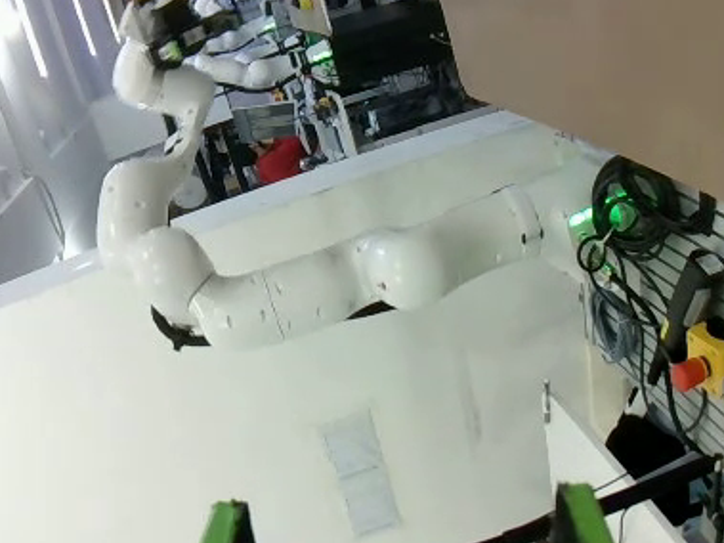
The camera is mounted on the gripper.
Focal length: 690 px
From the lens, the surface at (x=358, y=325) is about 2073 millimeters away.
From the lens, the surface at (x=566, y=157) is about 1033 millimeters away.
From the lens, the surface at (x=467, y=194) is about 2007 millimeters away.
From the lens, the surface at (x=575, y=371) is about 2303 millimeters away.
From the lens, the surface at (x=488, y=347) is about 2187 millimeters away.
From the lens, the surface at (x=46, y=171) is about 3851 millimeters away.
